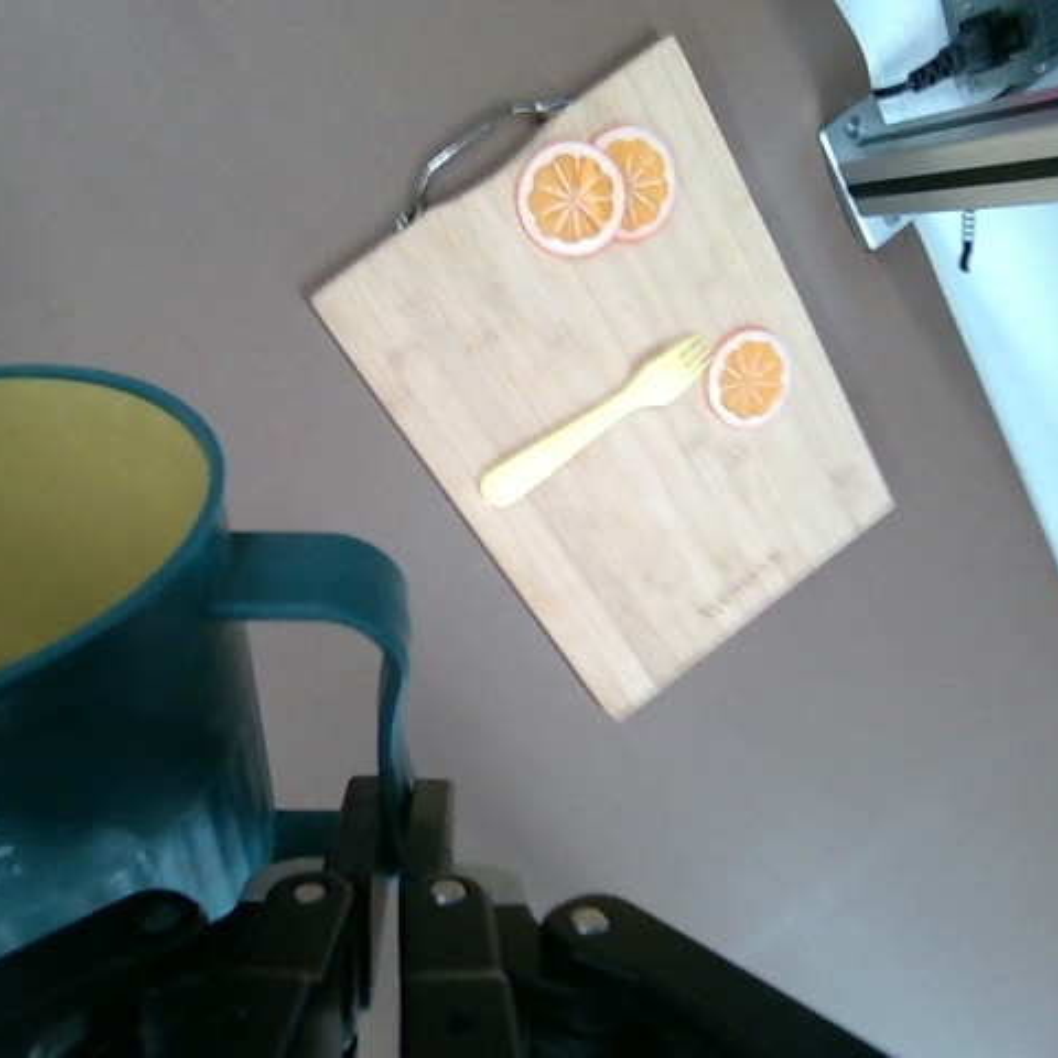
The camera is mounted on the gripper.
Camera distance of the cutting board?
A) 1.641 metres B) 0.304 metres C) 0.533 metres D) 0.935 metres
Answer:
C
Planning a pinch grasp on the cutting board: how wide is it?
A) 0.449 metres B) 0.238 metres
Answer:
B
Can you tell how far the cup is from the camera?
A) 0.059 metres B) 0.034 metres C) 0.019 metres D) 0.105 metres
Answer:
D
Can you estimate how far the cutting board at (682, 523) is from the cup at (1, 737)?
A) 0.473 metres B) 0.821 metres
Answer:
A
